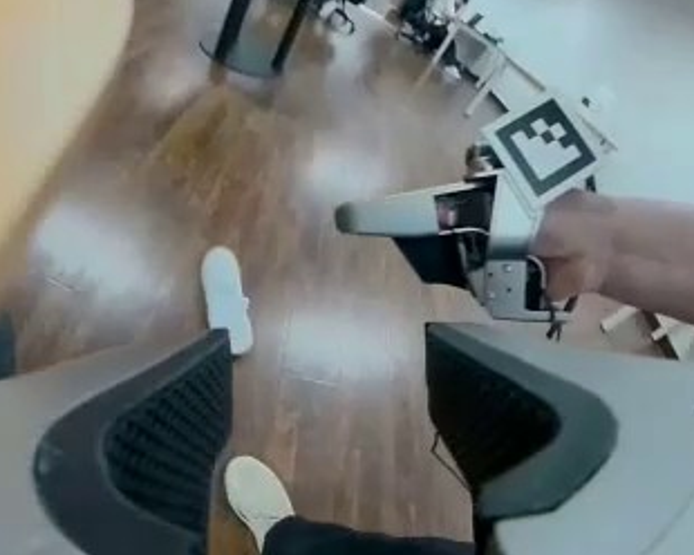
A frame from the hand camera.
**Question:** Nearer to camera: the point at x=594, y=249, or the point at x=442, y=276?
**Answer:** The point at x=594, y=249

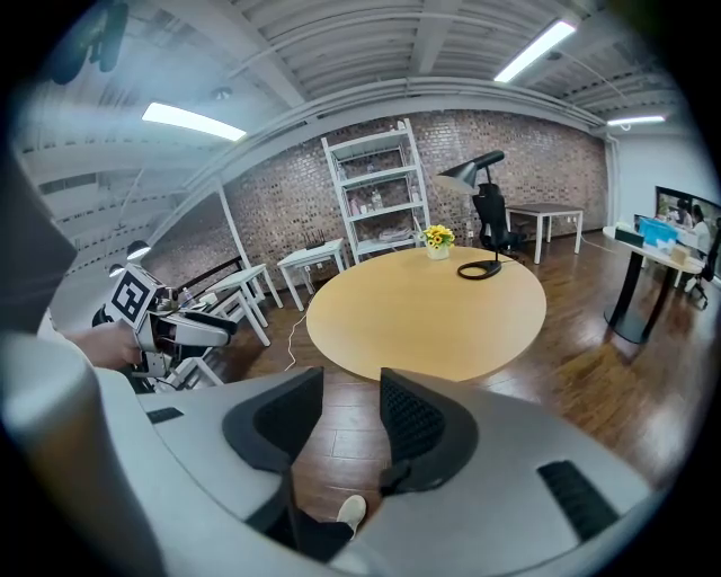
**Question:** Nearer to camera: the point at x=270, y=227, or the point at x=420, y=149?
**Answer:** The point at x=420, y=149

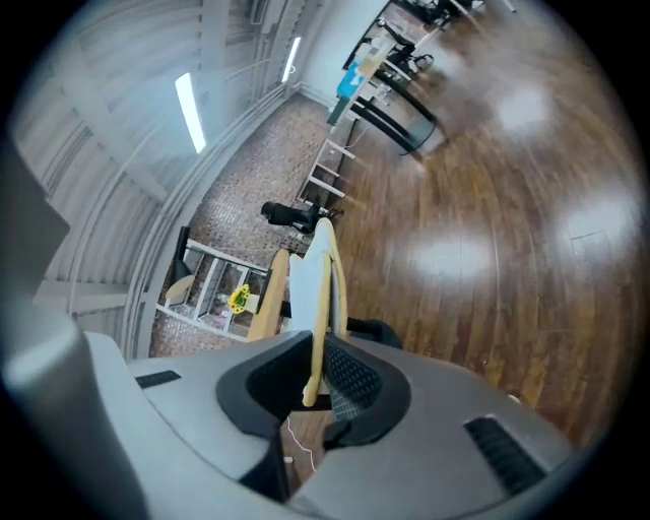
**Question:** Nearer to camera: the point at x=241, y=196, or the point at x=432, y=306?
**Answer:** The point at x=432, y=306

